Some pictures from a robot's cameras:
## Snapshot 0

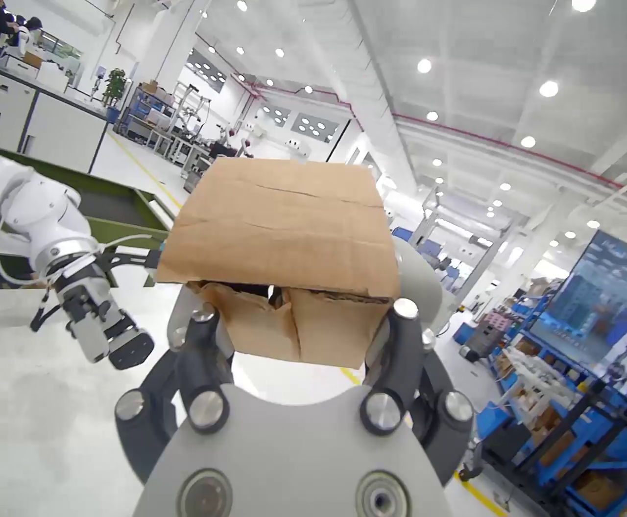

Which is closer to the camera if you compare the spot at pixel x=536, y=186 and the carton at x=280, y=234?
the carton at x=280, y=234
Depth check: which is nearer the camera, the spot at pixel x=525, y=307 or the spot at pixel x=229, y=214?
the spot at pixel x=229, y=214
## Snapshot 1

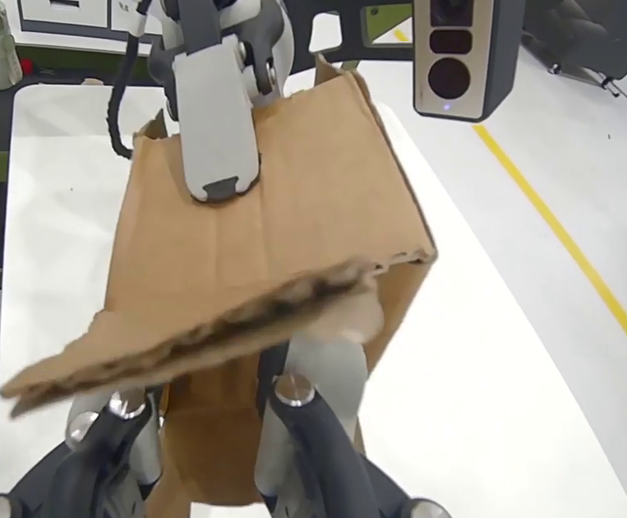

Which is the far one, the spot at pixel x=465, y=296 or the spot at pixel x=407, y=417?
the spot at pixel x=465, y=296
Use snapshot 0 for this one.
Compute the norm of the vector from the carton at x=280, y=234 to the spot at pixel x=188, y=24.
6.89 m
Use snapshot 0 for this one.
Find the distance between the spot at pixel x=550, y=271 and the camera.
4.61 m
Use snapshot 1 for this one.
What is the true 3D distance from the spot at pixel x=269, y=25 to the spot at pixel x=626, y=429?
1.92 m
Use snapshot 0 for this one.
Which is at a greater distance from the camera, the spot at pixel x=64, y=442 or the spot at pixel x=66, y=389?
the spot at pixel x=66, y=389
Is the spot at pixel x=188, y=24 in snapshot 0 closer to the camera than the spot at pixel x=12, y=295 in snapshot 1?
no
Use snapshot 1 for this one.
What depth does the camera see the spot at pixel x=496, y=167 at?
2.38 m
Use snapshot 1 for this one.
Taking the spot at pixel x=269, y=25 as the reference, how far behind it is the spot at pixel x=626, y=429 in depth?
1.36 m
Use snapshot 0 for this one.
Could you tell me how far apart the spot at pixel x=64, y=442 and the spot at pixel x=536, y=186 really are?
6.80 m
